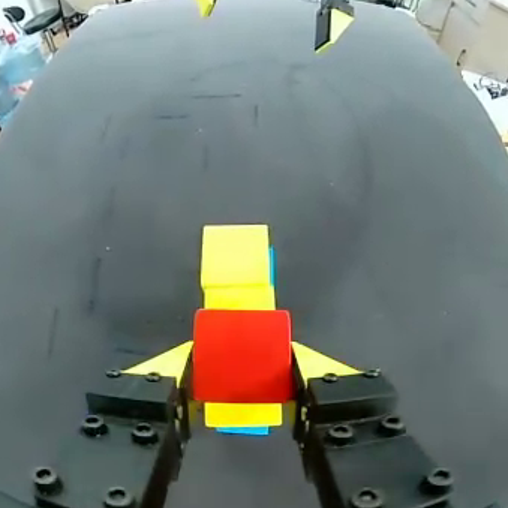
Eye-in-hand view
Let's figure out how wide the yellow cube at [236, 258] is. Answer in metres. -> About 0.031 m.
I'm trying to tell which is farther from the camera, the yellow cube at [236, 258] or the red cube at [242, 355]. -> The yellow cube.
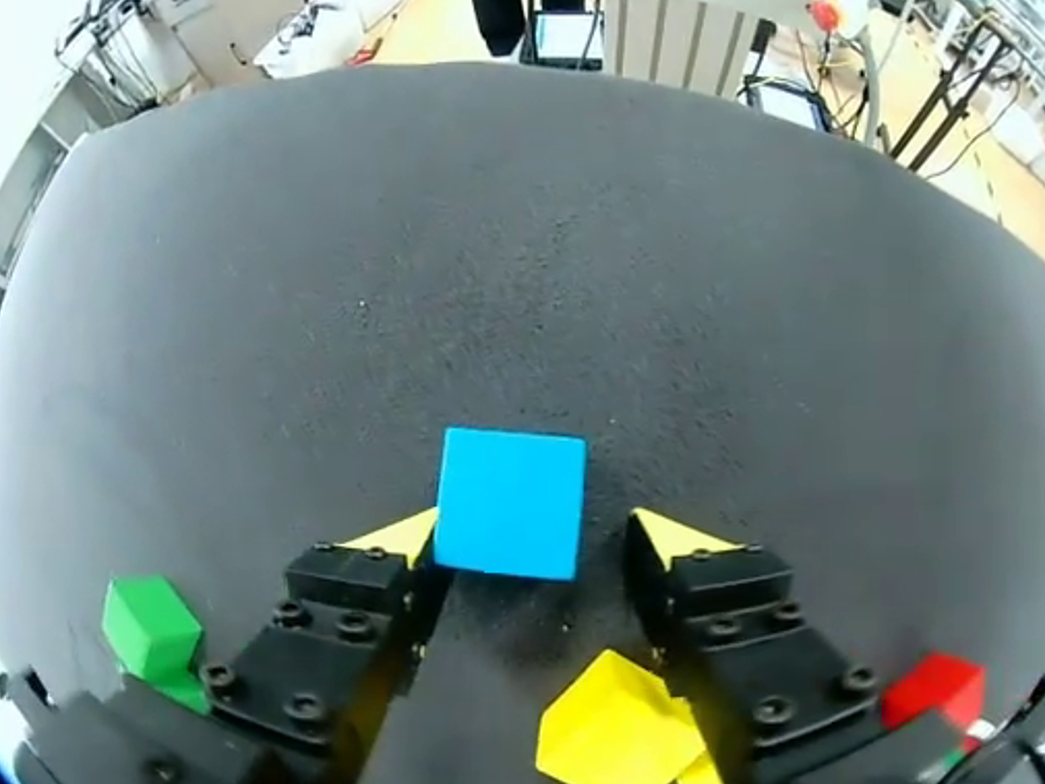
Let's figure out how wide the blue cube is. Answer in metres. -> About 0.032 m.
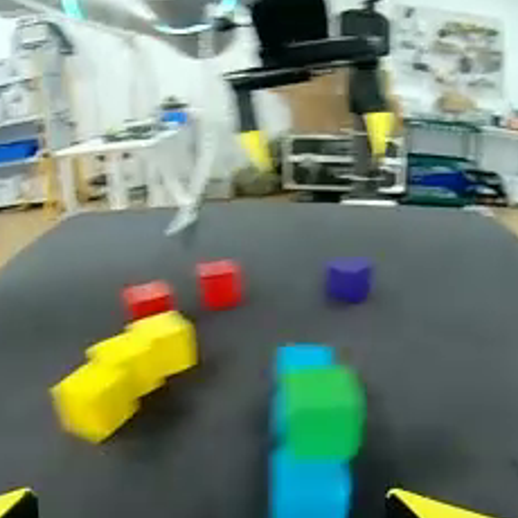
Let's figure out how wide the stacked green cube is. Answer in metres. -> About 0.034 m.
